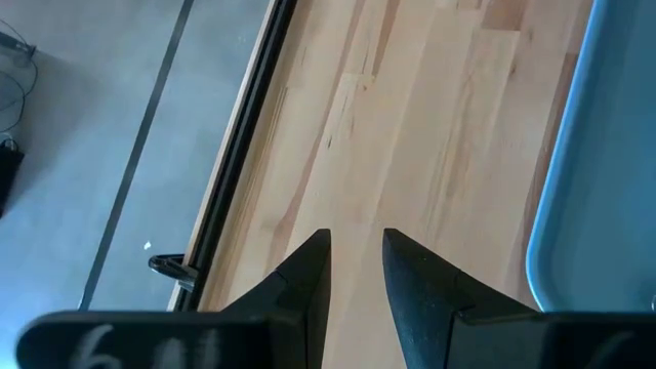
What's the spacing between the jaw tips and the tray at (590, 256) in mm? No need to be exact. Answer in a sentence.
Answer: The tray at (590, 256) sits 280 millimetres from the gripper's fingertips.
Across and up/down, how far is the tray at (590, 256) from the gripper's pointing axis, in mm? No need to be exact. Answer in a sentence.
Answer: The sideways and vertical offset from the gripper's axis to the tray at (590, 256) is 215 millimetres to the right and 98 millimetres down.
